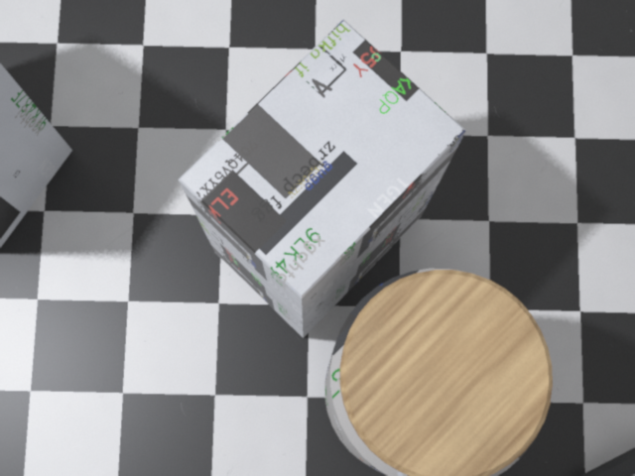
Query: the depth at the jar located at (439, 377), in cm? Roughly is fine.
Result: 37 cm
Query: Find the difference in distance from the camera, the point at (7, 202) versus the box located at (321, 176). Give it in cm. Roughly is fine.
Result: 13 cm
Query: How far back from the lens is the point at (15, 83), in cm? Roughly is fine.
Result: 44 cm
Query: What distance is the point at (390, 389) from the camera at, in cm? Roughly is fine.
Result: 37 cm
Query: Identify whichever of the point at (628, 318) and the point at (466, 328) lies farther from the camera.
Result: the point at (628, 318)
